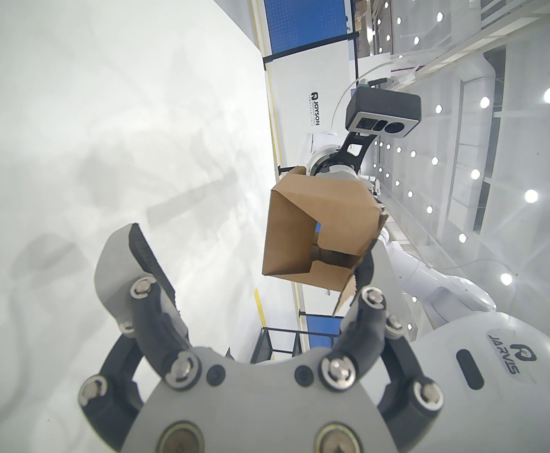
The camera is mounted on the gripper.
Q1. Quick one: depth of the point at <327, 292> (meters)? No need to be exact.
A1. 3.7 meters

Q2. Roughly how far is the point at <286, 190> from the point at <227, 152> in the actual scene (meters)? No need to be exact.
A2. 0.3 meters

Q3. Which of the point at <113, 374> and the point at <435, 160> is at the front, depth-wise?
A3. the point at <113, 374>

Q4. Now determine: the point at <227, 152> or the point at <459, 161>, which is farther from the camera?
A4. the point at <459, 161>

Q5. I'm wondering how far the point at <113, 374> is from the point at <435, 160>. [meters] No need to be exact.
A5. 6.4 meters

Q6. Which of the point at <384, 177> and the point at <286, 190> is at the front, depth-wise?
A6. the point at <286, 190>

